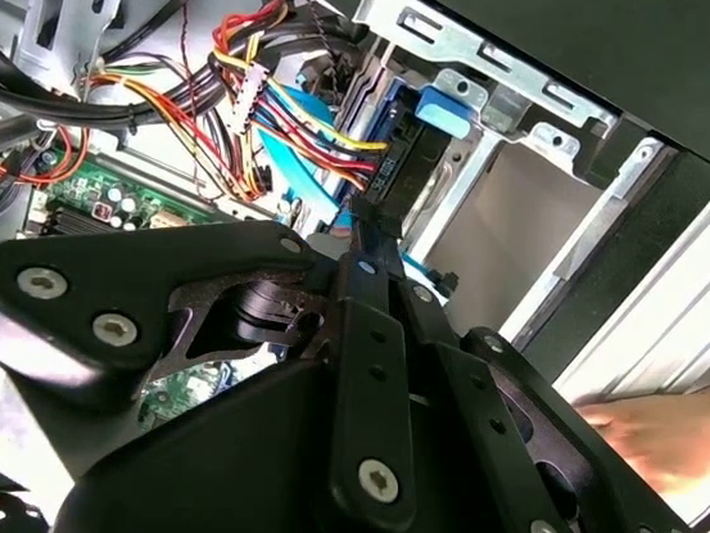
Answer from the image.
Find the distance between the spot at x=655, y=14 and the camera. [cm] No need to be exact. 14 centimeters
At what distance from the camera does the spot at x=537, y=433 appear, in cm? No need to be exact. 11 centimeters
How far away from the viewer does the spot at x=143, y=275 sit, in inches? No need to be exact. 3 inches
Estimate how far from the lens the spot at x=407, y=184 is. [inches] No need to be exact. 7 inches
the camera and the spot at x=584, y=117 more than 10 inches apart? No
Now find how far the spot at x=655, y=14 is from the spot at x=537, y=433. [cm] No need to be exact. 12 centimeters
